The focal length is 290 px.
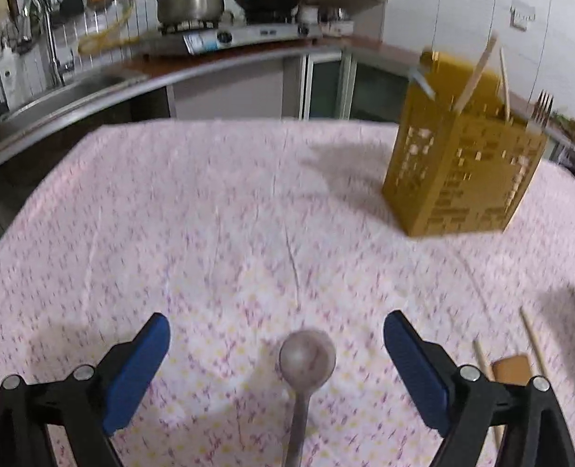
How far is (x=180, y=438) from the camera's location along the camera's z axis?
129 millimetres

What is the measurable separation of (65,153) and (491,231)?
887 millimetres

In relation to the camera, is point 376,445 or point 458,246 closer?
point 376,445

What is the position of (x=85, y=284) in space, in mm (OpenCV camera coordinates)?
(-165, 43, 192)

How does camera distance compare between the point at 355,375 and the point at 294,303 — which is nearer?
the point at 355,375

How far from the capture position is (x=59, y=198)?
0.264m

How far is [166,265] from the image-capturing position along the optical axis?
0.216 metres

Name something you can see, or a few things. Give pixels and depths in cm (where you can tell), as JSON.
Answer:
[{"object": "pink floral tablecloth", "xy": [204, 229], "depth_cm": 24.7}, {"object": "metal spoon", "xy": [305, 374], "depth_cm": 16.4}, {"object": "small wooden spatula", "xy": [509, 370]}, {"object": "pot", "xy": [190, 4], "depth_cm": 69.0}, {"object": "fork", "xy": [540, 108]}, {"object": "yellow slotted utensil holder", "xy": [464, 173], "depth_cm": 21.1}]

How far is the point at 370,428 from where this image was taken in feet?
0.465

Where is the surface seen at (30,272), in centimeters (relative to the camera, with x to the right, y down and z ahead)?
(-24.1, 3.8, 18.9)

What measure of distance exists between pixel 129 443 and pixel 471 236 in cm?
34.7

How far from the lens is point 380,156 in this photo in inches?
14.00

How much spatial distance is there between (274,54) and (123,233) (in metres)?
0.891

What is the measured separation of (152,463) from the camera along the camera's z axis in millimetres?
113

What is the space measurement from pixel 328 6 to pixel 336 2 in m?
0.088

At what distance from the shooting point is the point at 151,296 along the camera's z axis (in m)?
0.194

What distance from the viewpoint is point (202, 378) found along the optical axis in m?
0.158

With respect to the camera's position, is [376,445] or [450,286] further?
[450,286]
